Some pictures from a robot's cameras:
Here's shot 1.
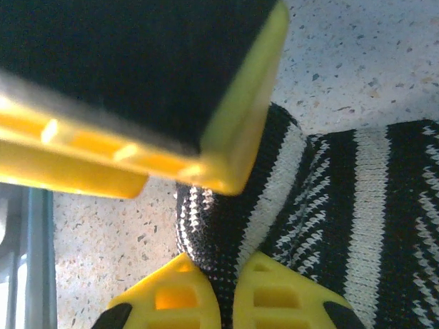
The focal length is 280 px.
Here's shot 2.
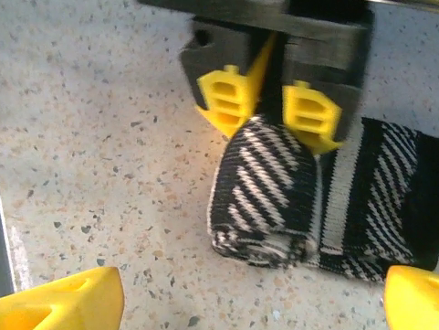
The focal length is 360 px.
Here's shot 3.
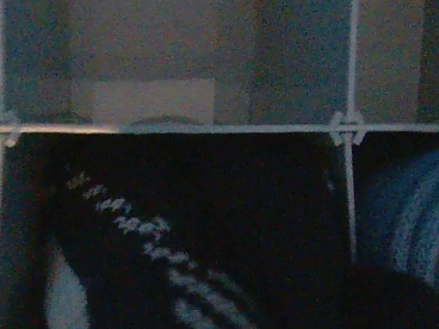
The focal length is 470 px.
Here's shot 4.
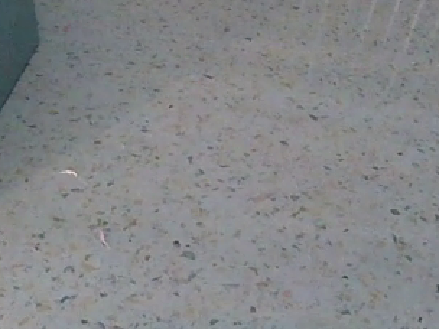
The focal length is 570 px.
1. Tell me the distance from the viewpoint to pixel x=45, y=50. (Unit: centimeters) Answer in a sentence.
Measured from the camera, pixel x=45, y=50 is 29.9 centimetres away.
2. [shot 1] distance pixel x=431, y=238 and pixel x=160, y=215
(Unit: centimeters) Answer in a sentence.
The real-world distance between pixel x=431, y=238 and pixel x=160, y=215 is approximately 11.0 centimetres.
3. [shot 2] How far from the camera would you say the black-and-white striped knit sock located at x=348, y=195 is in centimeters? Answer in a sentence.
Relative to the camera, the black-and-white striped knit sock located at x=348, y=195 sits at a depth of 16.9 centimetres.
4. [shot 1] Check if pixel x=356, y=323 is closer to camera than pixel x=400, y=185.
yes
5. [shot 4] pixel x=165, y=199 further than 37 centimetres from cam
no
